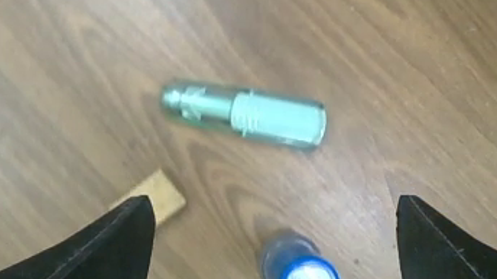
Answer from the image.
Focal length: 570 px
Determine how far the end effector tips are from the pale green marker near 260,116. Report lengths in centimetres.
14 centimeters
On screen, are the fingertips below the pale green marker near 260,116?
yes
